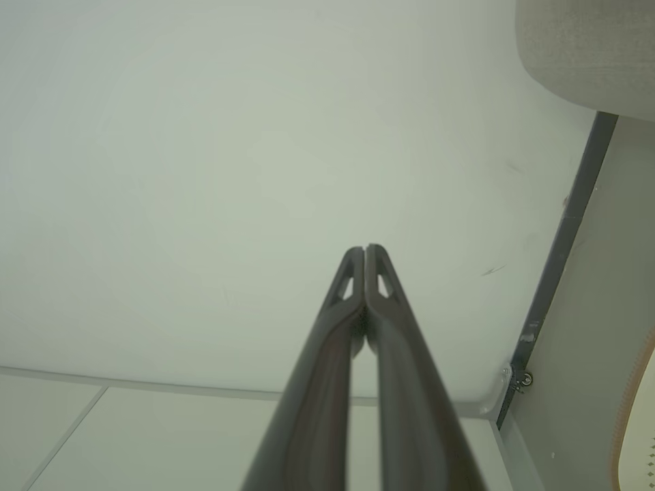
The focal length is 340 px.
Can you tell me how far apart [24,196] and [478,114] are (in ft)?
3.48

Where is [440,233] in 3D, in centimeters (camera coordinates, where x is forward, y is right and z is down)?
(80.2, 27.2, -2.8)

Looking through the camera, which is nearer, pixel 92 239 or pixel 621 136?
pixel 621 136

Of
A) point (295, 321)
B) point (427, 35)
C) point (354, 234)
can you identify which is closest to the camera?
point (427, 35)

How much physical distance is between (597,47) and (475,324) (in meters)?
0.80

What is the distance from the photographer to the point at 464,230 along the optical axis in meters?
0.79

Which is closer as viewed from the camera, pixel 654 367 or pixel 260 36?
pixel 654 367

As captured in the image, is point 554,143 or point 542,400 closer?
point 554,143

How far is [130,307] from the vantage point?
0.97m

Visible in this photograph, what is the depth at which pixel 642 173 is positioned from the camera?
1.895 ft

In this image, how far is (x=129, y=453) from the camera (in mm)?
896

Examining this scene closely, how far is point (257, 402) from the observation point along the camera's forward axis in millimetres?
1058

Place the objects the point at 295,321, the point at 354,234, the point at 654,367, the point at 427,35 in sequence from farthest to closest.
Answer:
the point at 295,321, the point at 354,234, the point at 427,35, the point at 654,367

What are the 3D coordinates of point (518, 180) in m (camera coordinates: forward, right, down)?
(0.728, 0.425, -0.145)

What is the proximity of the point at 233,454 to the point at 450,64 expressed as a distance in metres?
1.07

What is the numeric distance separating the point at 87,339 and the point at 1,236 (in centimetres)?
36.4

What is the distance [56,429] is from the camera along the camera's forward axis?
3.067 feet

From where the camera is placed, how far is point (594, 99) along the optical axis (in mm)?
322

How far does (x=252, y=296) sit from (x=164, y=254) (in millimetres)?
246

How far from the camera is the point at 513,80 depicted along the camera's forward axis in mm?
637

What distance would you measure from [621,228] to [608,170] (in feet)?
0.42

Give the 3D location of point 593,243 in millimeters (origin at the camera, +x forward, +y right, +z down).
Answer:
(705, 588, -5)

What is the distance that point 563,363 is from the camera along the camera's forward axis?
794mm
